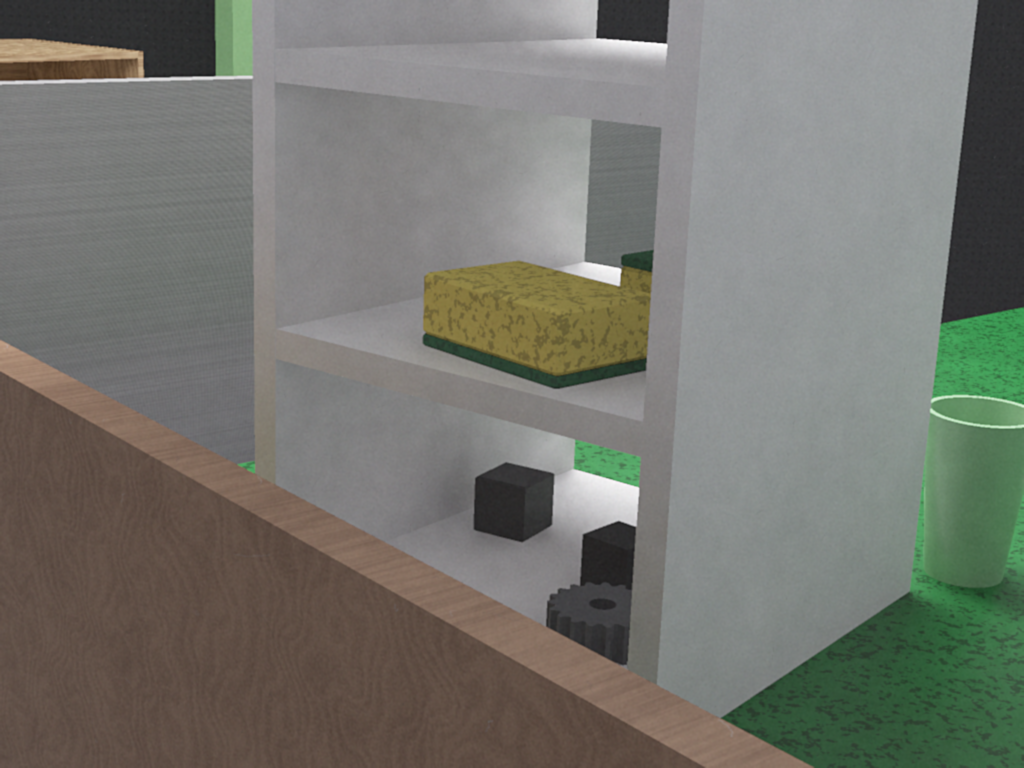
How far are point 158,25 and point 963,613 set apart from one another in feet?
12.77

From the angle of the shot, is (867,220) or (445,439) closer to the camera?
(867,220)

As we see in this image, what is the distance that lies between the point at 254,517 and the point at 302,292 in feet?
1.07

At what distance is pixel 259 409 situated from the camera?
32.06 inches

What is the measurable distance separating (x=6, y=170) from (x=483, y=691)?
833 mm

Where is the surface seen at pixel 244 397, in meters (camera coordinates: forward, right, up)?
(1.300, -0.223, -0.011)

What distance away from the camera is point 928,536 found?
3.006 feet

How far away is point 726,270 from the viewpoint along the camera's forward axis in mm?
660

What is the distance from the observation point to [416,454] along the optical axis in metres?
0.90

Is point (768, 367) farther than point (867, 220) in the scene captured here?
No

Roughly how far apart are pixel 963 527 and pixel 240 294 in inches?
24.91

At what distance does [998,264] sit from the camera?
4.80 metres

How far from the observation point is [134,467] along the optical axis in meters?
0.56

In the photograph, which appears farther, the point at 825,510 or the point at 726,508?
the point at 825,510

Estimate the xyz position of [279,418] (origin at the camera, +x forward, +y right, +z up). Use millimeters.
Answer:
(810, -121, -18)

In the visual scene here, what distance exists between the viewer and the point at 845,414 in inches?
30.77

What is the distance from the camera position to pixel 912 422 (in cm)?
85.1
